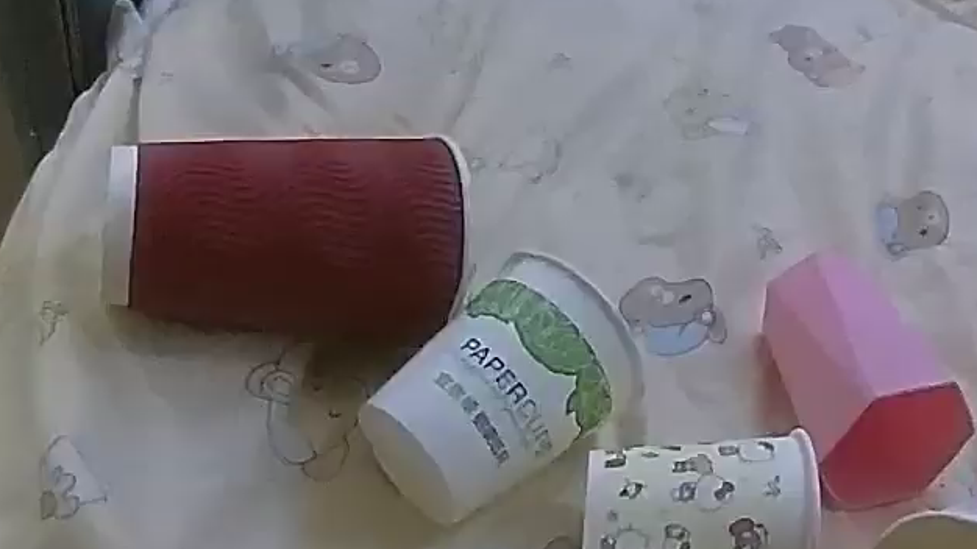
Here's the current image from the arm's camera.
Trimming the picture strip by strip from its top, does the bear-print cup near (695,517) survive longer than the dark red ribbed cup near (227,234)?
Yes.
Suppose a pointer is wrongly resting on the bear-print cup near (695,517) instead of the dark red ribbed cup near (227,234). To fix it, should it slide right or left in the picture?
Left.
Rejecting the object shown lower in the frame, which of the dark red ribbed cup near (227,234) or the bear-print cup near (695,517) would be chosen?
The dark red ribbed cup.
